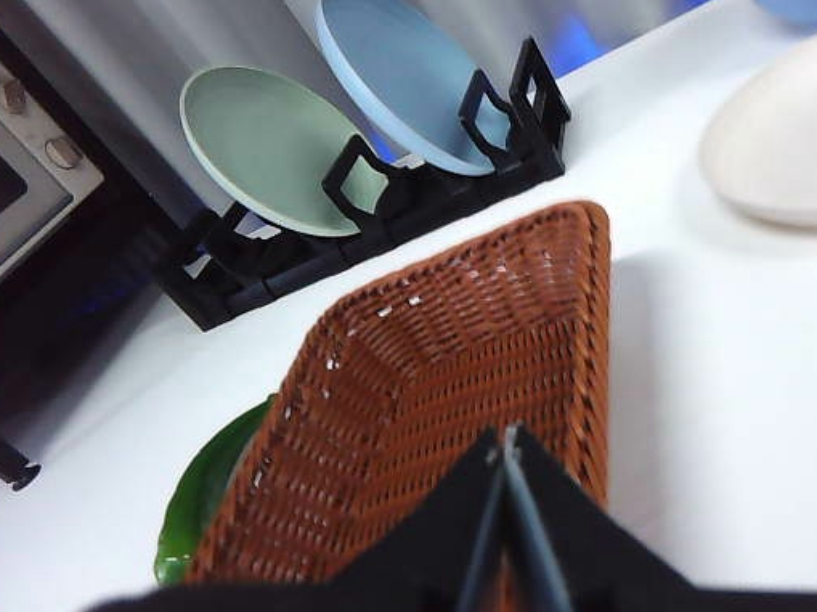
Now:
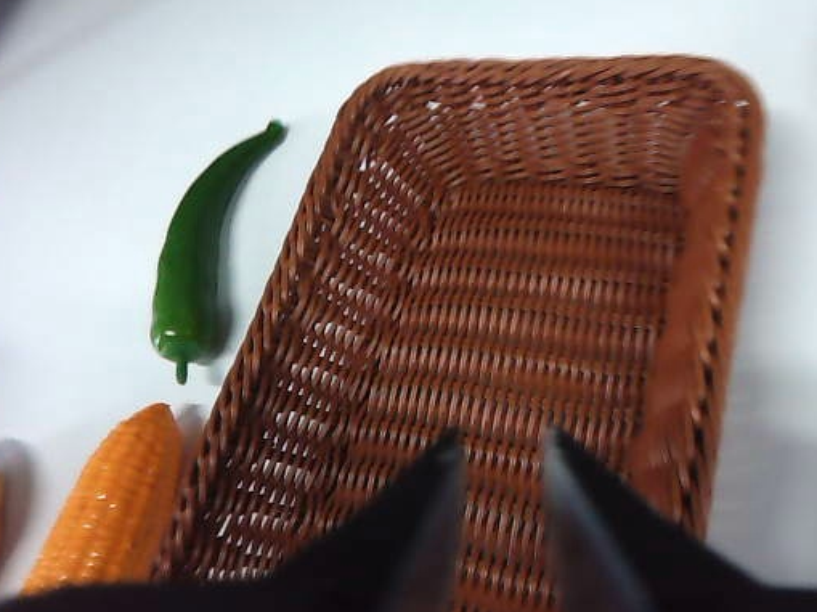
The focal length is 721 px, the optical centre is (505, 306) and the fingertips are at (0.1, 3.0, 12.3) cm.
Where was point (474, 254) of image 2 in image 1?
[429, 410]
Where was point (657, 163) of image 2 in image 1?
[558, 294]
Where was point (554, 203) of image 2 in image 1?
[488, 355]
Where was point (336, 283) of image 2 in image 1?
[307, 452]
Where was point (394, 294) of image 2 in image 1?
[363, 461]
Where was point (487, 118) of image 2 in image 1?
[423, 308]
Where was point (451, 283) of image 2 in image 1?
[412, 435]
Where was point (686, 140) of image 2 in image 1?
[569, 266]
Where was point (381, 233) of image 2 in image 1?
[348, 415]
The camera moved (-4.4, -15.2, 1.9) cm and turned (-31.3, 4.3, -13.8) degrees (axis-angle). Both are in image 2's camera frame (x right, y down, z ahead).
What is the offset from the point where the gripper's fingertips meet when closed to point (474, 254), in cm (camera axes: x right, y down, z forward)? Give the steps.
Match in image 1: (429, 410)
Lens distortion: small
Corrected for the turn = (429, 410) rotated by (31.3, -4.3, 13.8) degrees = (391, -30)
Disparity in y = -30 - 254 = -284 px
Pixels from centre = -30 - 306 = -336 px
Depth = (focal length * move down - pixels from centre * move ahead) / disparity = (721 * (-15.2) - (-336) * 1.9) / (-284) = (-10959.2 - (-638.4)) / (-284) = -10320.8 / (-284) = 36.3 cm
Right of the camera = (x - centre x) * depth / focal length = (474 - 505) * 36.3 / 721 = -1.6 cm
Down from the camera = (y - centre y) * depth / focal length = (254 - 306) * 36.3 / 721 = -2.6 cm
Offset = (right, down, depth) - fingertips = (-1.6, -2.6, 36.3) - (0.1, 3.0, 12.3) = (-1.7, -5.6, 24.0) cm
Between the fingers? no
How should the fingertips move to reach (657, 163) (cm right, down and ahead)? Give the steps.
Match in image 1: (558, 294)
Lens distortion: small
Corrected for the turn = (558, 294) rotated by (31.3, -4.3, 13.8) degrees = (563, -134)
Disparity in y = -134 - 163 = -297 px
Pixels from centre = -134 - 306 = -440 px
Depth = (focal length * move down - pixels from centre * move ahead) / disparity = (721 * (-15.2) - (-440) * 1.9) / (-297) = (-10959.2 - (-836)) / (-297) = -10123.2 / (-297) = 34.1 cm
Right of the camera = (x - centre x) * depth / focal length = (657 - 505) * 34.1 / 721 = 7.2 cm
Down from the camera = (y - centre y) * depth / focal length = (163 - 306) * 34.1 / 721 = -6.8 cm
Offset = (right, down, depth) - fingertips = (7.2, -6.8, 34.1) - (0.1, 3.0, 12.3) = (7.1, -9.8, 21.8) cm
Between the fingers? no
